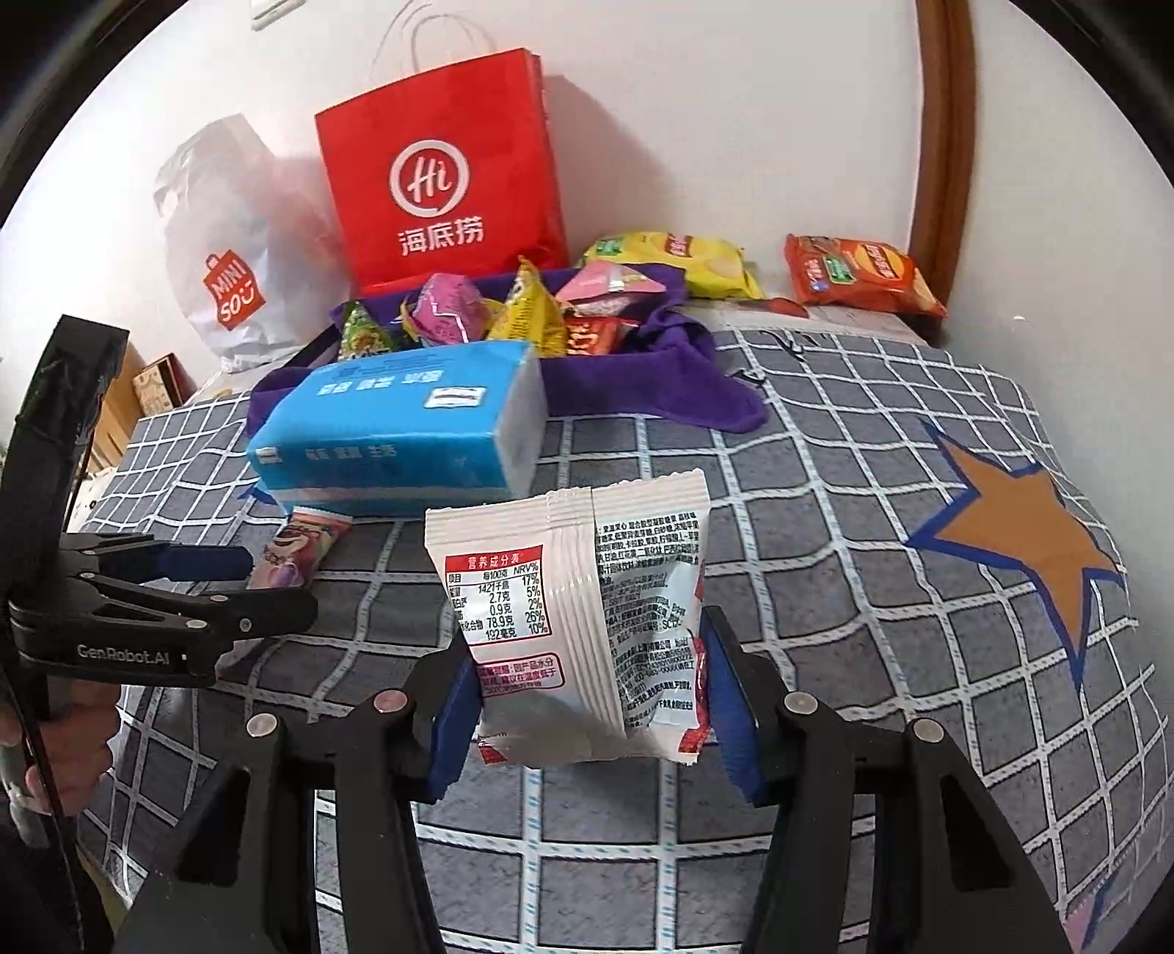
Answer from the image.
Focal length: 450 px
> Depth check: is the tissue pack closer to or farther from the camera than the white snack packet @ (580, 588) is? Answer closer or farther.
farther
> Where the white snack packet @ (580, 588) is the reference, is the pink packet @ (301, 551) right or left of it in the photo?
left
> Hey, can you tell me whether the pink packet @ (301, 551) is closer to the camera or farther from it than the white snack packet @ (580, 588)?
farther
